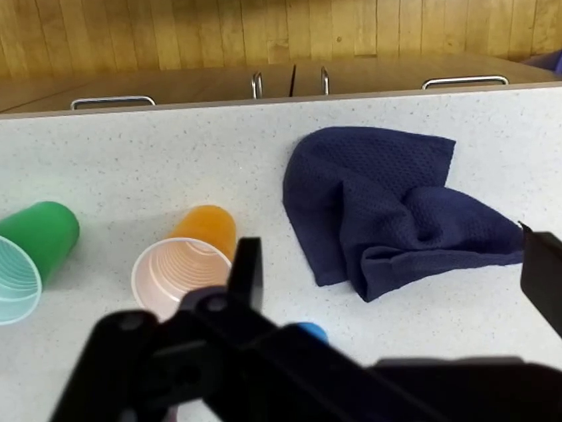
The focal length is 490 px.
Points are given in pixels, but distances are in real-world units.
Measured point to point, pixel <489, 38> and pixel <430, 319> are 0.972 meters apart.
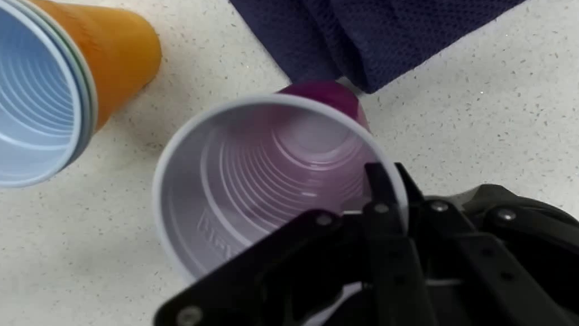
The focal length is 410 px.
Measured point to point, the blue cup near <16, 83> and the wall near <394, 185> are 0.225 meters apart.
